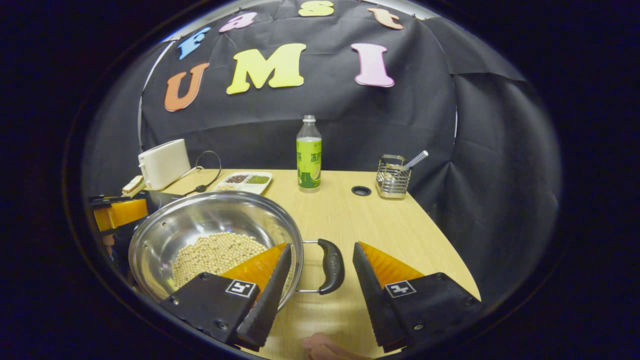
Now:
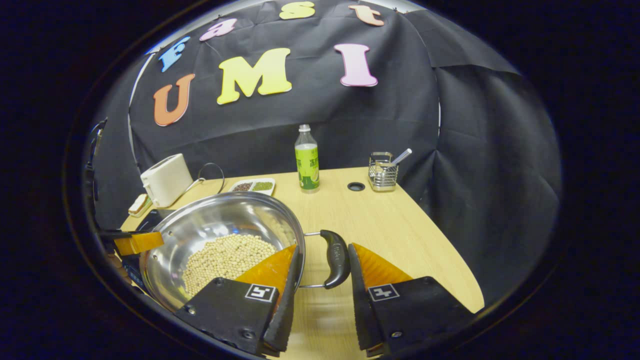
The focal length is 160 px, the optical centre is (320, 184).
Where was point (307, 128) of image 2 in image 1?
[312, 118]
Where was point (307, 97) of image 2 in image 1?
[319, 93]
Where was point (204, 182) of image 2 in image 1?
[201, 170]
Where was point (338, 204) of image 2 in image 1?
[339, 208]
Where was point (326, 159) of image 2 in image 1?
[331, 160]
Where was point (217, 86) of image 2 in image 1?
[229, 76]
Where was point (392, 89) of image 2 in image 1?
[408, 93]
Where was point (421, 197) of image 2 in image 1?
[429, 211]
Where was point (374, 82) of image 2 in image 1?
[390, 83]
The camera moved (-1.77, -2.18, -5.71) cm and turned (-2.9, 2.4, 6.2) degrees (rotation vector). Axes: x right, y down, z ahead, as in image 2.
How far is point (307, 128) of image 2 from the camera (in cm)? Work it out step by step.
Match in image 1: (312, 118)
Lens distortion: too large to triangulate
Estimated depth ~ 39.6 cm
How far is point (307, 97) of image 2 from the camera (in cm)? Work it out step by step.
Match in image 1: (319, 93)
Lens distortion: too large to triangulate
Estimated depth ~ 58.0 cm
